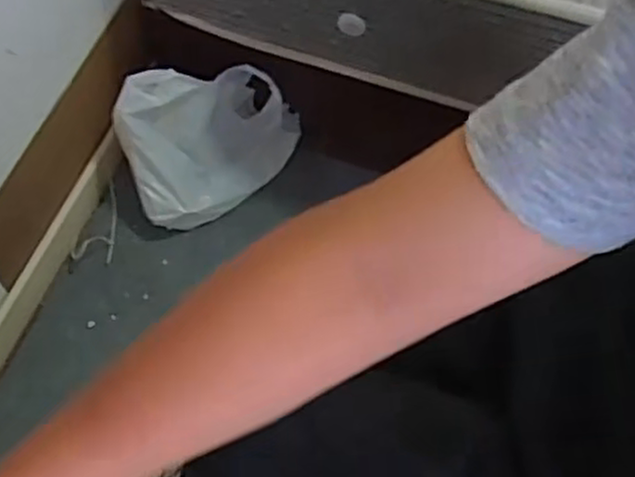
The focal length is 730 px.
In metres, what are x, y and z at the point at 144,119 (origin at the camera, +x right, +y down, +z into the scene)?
(-0.265, -0.180, 1.099)

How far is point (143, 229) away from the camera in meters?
1.223

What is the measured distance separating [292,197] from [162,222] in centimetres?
23.8

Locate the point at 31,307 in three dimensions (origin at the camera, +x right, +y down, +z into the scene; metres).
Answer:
(-0.447, 0.107, 1.097)

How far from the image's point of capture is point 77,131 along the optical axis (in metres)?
1.123

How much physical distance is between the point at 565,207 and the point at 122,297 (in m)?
0.948

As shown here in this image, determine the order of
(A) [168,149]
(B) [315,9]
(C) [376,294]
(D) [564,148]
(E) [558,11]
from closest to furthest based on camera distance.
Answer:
(D) [564,148]
(C) [376,294]
(E) [558,11]
(B) [315,9]
(A) [168,149]

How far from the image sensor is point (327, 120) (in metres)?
1.193

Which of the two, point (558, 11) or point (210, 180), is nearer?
point (558, 11)

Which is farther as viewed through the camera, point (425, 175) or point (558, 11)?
point (558, 11)

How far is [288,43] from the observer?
1087 mm

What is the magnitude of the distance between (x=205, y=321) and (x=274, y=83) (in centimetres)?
90.1

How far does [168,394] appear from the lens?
33.3 centimetres

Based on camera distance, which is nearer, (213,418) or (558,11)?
(213,418)

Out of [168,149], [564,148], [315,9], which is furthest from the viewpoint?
[168,149]

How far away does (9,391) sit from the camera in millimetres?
1058

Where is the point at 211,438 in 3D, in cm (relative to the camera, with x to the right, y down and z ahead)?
(-5.2, 9.6, 34.5)

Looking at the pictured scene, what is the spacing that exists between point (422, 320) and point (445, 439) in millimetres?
200

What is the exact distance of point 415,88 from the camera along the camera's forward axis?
1057mm

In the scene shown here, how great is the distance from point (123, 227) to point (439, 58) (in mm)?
574

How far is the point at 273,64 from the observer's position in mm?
1137

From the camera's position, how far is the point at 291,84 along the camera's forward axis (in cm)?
115.3

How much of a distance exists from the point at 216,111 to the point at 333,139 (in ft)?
0.660
